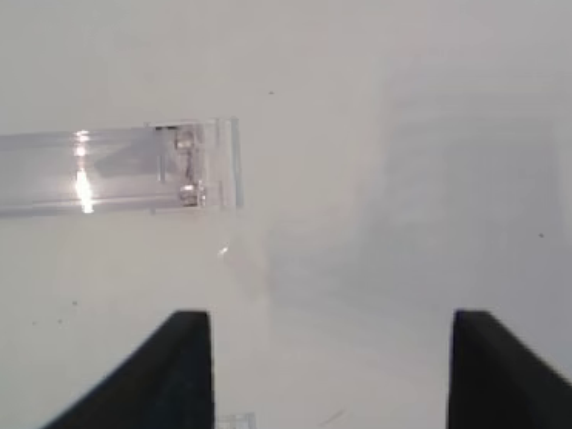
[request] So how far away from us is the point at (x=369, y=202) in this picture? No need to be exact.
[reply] approx. 32 centimetres
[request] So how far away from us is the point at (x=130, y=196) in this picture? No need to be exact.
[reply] approx. 32 centimetres
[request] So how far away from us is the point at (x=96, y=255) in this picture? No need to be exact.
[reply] approx. 32 centimetres
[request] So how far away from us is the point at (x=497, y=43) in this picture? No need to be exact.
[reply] approx. 32 centimetres
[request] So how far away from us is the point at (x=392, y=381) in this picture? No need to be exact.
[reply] approx. 32 centimetres
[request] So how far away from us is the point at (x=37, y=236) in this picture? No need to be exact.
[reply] approx. 32 centimetres
